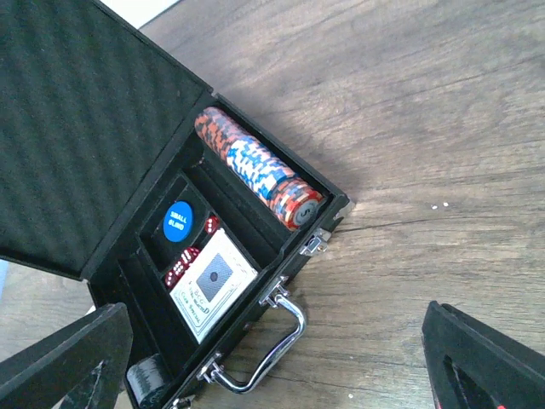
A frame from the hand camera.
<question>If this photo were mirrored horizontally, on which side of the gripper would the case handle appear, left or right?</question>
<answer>Right</answer>
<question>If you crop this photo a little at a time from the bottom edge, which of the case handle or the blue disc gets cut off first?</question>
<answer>The case handle</answer>
